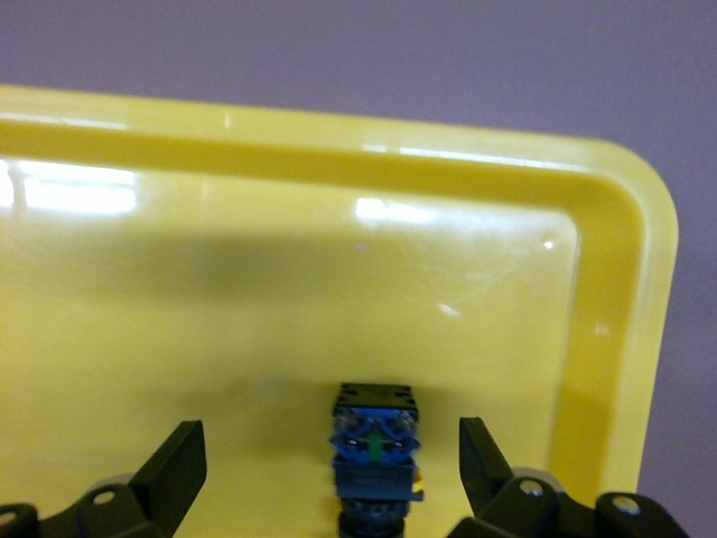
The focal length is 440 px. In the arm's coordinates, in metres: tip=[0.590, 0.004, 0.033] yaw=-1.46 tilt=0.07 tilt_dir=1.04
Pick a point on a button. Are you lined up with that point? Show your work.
Button: pixel (376, 442)
Where the gripper would land: (335, 418)
Error right in the picture ≈ 0.016 m
Error up in the picture ≈ -0.008 m
Picture right, in the arm's axes = (cos(yaw), sin(yaw)) = (cos(-1.46), sin(-1.46)) = (0.111, -0.994)
Picture up, in the arm's axes = (-sin(yaw), cos(yaw)) = (0.994, 0.111)
Move = error right × picture right + error up × picture up = 0.016 × (0.111, -0.994) + (-0.008) × (0.994, 0.111) = (-0.006, -0.017) m
Target = tip + move = (0.590, 0.004) + (-0.006, -0.017) = (0.584, -0.013) m
Distance to move = √((-0.006)² + (-0.017)²) = 0.018 m
Lined up (within 0.02 m)? 0.018 < 0.02, so yes
